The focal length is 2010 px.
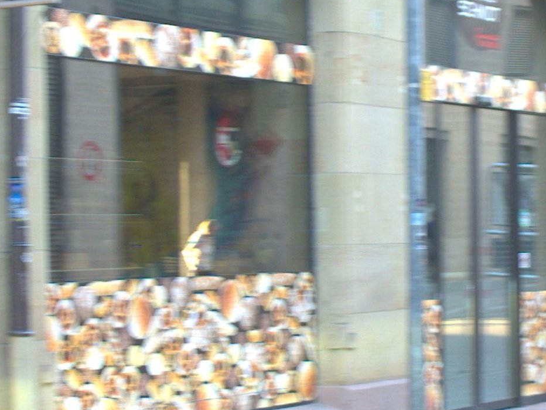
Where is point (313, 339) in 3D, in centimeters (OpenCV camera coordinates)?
(25, 82, 1232)

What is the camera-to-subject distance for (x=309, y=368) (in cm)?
1225

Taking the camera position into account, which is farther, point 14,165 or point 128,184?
point 128,184

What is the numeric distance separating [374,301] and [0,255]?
375 centimetres

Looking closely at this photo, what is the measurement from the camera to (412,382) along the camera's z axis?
42.6 ft

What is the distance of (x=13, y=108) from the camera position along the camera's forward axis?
31.1 feet

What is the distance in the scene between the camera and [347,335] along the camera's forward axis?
12.5 meters

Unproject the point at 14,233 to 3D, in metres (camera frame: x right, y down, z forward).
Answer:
(-1.21, 0.14, 9.43)

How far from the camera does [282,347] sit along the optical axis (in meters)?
12.0

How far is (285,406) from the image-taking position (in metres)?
12.0

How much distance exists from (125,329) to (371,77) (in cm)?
280

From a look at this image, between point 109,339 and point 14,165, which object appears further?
point 109,339

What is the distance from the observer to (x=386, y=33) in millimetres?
12786

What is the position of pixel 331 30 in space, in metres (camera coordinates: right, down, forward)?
(0.37, -1.08, 12.55)

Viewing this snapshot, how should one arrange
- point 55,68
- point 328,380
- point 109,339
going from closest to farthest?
point 55,68 → point 109,339 → point 328,380

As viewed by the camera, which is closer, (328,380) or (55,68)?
(55,68)

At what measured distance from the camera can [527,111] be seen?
49.9 feet

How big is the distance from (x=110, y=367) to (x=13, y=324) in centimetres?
115

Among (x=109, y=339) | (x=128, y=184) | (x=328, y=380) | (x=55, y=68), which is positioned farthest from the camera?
(x=128, y=184)

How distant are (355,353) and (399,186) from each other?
1174 mm

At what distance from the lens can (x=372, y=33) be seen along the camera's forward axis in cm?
1268

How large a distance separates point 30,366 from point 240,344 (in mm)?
2326

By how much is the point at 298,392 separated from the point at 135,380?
5.76 ft
